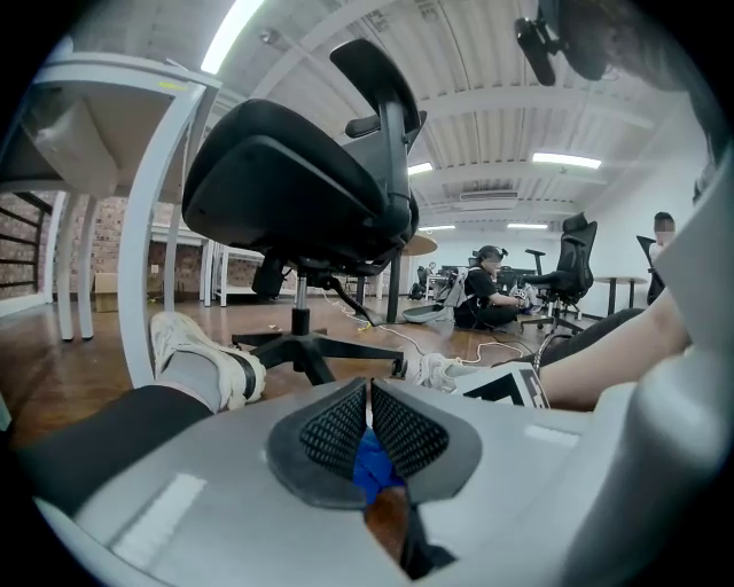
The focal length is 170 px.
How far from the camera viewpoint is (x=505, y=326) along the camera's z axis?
1.293 metres

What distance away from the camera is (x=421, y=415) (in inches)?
2.52

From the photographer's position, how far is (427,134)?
2.280 metres

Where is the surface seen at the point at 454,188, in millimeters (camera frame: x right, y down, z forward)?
(2191, -2542, 3615)

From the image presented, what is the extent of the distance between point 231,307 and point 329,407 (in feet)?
6.461

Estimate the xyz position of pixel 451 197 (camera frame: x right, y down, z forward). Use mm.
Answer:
(2295, -2524, 4032)

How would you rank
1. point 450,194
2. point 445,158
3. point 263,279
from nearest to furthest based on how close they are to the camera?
point 263,279 → point 445,158 → point 450,194

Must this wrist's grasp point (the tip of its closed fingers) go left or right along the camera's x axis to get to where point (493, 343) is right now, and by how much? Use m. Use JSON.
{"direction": "right", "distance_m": 0.828}

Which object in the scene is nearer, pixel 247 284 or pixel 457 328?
pixel 457 328

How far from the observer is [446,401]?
7.0 centimetres

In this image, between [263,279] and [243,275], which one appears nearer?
[263,279]

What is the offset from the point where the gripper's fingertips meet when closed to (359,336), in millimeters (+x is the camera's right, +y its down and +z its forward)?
(-45, 219, 915)

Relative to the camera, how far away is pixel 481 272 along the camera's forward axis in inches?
55.51

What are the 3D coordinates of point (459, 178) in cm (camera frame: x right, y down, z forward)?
(198.9, -241.5, 302.6)

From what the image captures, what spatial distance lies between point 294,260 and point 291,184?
18.4 cm

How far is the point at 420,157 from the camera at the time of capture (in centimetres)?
289.8

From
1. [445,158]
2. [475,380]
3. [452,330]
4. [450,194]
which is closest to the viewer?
[475,380]

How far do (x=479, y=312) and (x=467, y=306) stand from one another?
0.133 meters

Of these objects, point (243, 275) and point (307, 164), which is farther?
point (243, 275)

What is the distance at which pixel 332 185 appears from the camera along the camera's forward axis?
19.2 cm

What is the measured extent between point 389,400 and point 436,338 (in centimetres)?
110.6

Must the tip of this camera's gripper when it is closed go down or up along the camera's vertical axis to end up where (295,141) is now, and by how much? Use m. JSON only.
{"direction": "up", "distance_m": 0.220}

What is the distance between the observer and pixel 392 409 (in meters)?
0.082

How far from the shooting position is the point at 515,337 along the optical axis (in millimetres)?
1088

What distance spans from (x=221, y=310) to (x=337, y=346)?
5.122 ft

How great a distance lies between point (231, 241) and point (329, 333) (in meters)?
0.857

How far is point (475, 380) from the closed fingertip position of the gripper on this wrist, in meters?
0.100
